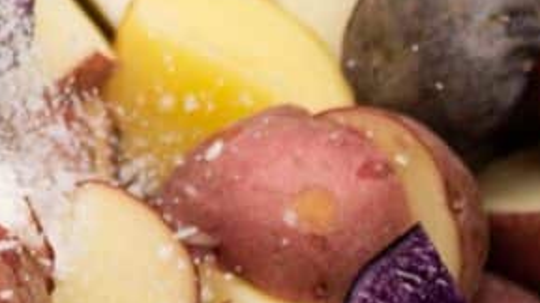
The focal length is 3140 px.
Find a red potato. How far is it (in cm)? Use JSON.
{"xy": [289, 202], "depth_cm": 47.1}
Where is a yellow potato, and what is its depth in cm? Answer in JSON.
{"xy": [209, 64], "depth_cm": 50.5}
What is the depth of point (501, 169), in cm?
51.1
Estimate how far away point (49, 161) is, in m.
0.49
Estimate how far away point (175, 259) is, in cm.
47.4
